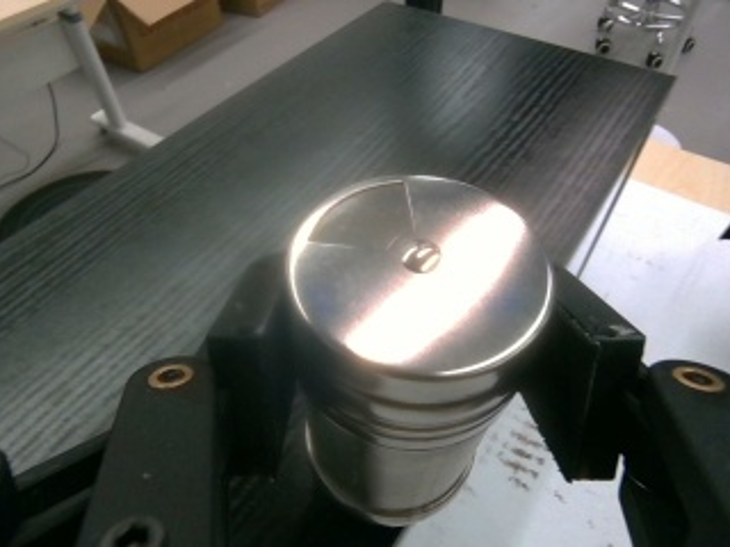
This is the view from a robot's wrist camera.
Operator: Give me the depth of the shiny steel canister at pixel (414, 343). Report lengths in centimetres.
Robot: around 6.9 centimetres
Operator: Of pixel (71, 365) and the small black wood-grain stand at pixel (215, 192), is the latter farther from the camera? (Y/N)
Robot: Y
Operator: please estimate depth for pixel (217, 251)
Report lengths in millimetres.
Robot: around 198 millimetres
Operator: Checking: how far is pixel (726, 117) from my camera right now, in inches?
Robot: around 69.7 inches
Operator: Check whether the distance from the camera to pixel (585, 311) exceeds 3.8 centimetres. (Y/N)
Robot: Y
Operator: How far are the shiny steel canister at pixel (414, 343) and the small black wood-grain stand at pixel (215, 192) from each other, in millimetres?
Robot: around 176 millimetres
